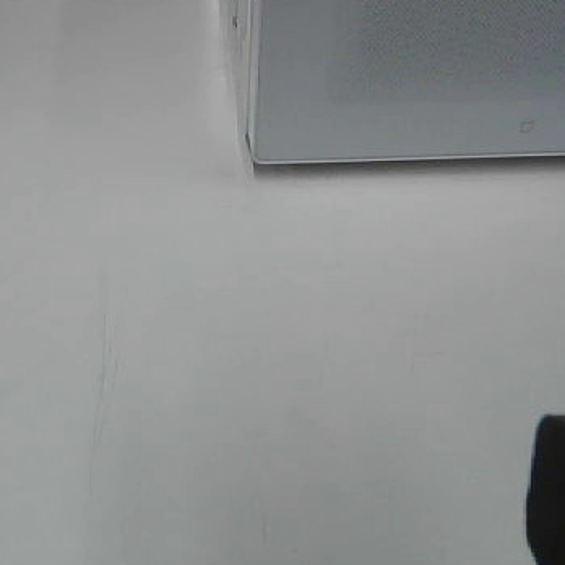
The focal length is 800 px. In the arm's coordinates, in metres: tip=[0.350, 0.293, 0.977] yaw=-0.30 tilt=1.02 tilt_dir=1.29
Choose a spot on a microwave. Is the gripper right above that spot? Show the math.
Microwave: at (383, 46)
Where the gripper would land: below the image
Gap right in the image ≈ 0.099 m
Gap up in the image ≈ 0.361 m
Image right, in the arm's axes = (cos(yaw), sin(yaw)) = (cos(-0.30), sin(-0.30)) = (0.955, -0.296)
Image up, in the arm's axes = (-sin(yaw), cos(yaw)) = (0.296, 0.955)
Move = gap right × image right + gap up × image up = 0.099 × (0.955, -0.296) + 0.361 × (0.296, 0.955) = (0.201, 0.315) m
Goal = tip + move = (0.350, 0.293) + (0.201, 0.315) = (0.551, 0.608) m
Length of the move = √(0.201² + 0.315²) = 0.374 m
Lined up (within 0.02 m)? 0.374 ≥ 0.02, so no
